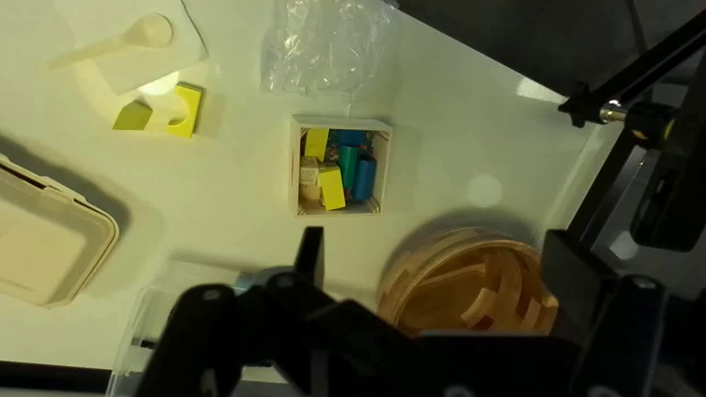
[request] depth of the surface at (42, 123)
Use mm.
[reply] 494 mm.
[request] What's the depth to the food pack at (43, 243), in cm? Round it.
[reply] 47 cm.
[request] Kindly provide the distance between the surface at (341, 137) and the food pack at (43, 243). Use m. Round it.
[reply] ~0.39 m
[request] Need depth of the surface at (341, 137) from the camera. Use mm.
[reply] The camera is 599 mm from the surface at (341, 137).
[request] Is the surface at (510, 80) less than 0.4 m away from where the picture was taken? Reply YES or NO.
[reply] NO
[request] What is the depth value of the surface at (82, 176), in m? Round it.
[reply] About 0.53 m.
